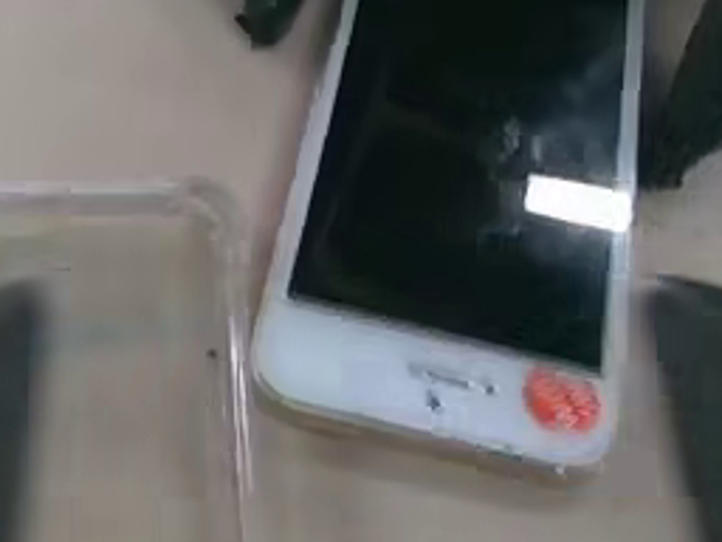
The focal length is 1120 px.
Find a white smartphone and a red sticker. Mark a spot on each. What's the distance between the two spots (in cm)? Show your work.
White smartphone: pixel (449, 278), depth ≈ 17.1 cm
Red sticker: pixel (568, 405), depth ≈ 16.2 cm
Offset across the image ≈ 2.4 cm
Depth offset = 17.1 − 16.2 = 0.9 cm
Distance = √(offset across the image² + depth offset²) = √(2.4² + 0.9²) = 2.6 cm
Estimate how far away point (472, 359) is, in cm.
16.5
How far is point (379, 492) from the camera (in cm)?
16.0
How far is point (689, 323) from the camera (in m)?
0.10
